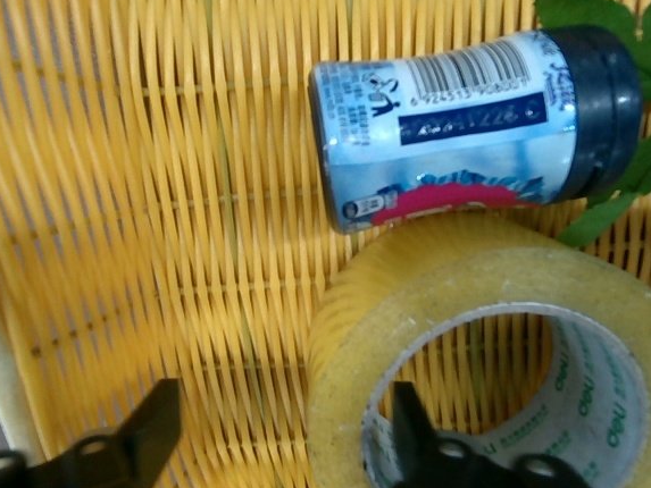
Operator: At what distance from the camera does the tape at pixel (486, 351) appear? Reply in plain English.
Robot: Depth: 172 mm.
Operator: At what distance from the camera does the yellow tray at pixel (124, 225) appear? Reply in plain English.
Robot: Depth: 147 mm.
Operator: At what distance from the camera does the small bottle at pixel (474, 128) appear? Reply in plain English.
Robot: Depth: 105 mm.
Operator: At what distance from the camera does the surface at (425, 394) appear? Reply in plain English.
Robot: Depth: 177 mm.
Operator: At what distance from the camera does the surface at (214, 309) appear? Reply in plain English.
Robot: Depth: 168 mm.
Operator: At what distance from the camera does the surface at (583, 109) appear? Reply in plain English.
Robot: Depth: 104 mm.
